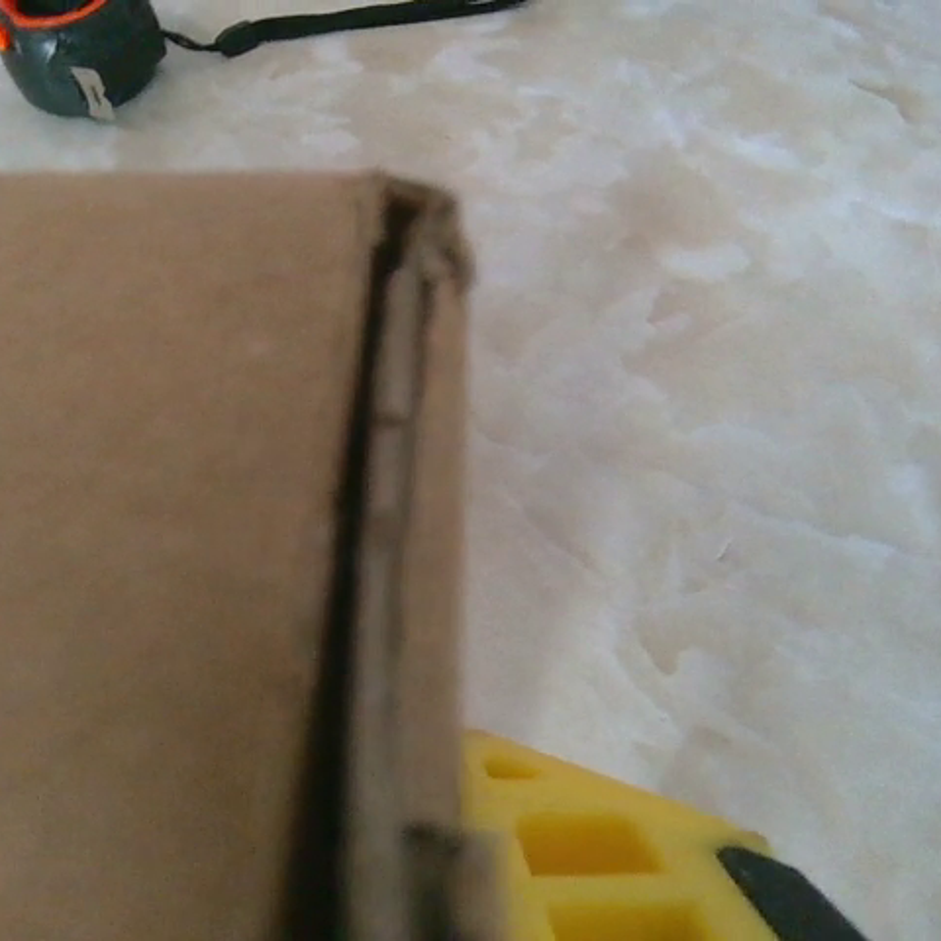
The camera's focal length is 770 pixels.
**Gripper pointing at the black strap with under 5 cm of offset from its axis?**
No

**How far away is the tape measure from the hand's fingertips?**
Around 27.1 cm

**How far ahead of the fingertips, in the direction they point, is the black strap?**
Around 28.1 cm

